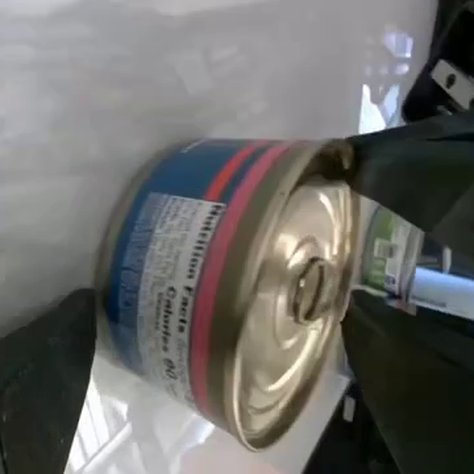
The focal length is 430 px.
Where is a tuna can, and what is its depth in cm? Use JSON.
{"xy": [224, 277], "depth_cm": 9.0}
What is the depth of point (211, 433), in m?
0.19
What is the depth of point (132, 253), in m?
0.10
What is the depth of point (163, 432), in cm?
15.3
